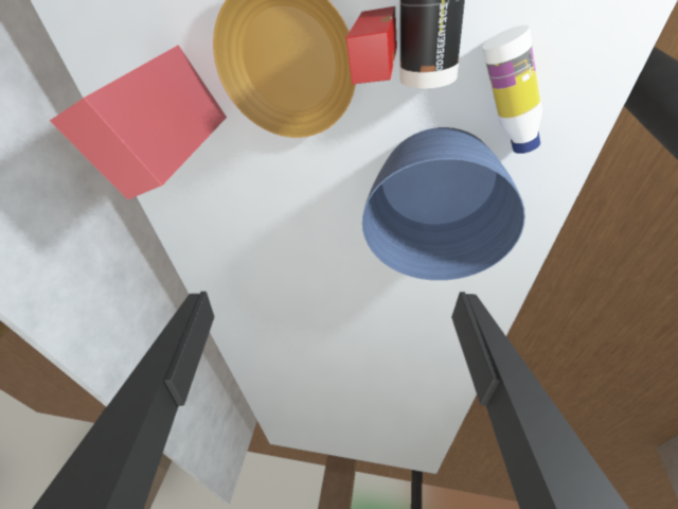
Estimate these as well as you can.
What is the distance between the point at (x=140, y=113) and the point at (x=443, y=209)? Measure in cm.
~39.8cm
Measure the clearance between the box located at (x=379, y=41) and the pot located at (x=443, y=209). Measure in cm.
~8.6cm
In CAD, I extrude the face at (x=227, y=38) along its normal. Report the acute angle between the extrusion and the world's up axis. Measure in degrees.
~34°
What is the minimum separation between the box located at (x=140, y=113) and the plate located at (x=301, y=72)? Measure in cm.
~3.4cm
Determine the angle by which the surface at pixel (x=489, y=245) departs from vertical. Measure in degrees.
~7°
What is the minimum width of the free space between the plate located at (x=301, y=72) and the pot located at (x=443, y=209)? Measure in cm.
~7.7cm
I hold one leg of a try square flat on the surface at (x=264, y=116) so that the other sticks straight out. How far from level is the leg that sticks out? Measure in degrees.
~56°
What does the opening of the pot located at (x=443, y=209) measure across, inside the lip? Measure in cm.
~18.1cm
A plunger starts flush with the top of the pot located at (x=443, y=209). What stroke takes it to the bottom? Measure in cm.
~10.1cm
